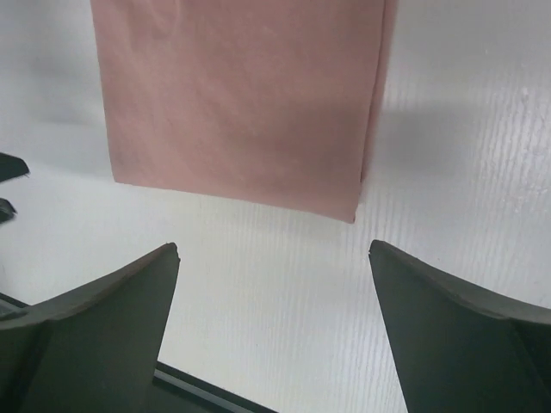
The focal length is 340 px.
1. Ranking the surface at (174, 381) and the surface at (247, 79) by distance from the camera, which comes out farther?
The surface at (174, 381).
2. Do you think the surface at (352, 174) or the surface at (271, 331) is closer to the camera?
The surface at (352, 174).
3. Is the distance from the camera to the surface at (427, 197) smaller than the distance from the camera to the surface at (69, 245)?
Yes.
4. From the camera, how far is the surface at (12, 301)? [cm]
46.0 cm.
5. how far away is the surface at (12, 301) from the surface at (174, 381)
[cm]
27.1 cm.
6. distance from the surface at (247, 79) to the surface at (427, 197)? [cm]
14.9 cm.
